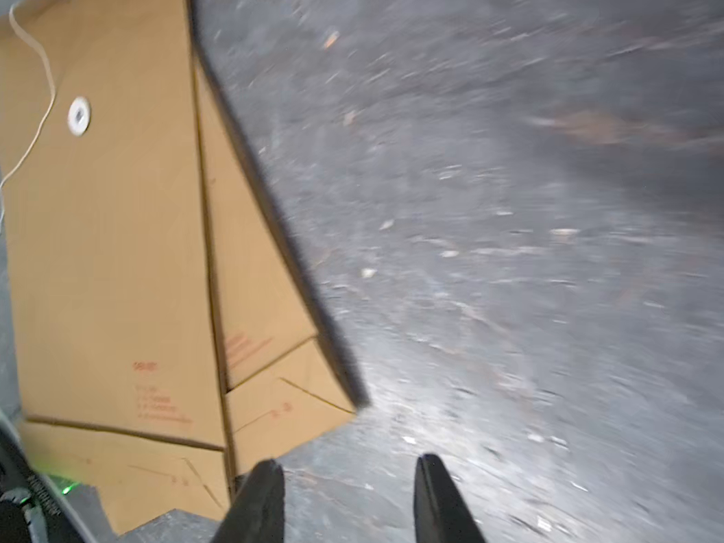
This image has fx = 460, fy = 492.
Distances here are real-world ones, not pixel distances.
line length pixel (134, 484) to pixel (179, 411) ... 7.1cm
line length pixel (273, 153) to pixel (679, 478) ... 22.3cm
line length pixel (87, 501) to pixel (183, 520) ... 11.1cm
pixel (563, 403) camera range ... 19.2cm
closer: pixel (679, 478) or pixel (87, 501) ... pixel (679, 478)
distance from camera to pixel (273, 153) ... 24.9cm
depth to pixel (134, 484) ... 32.0cm
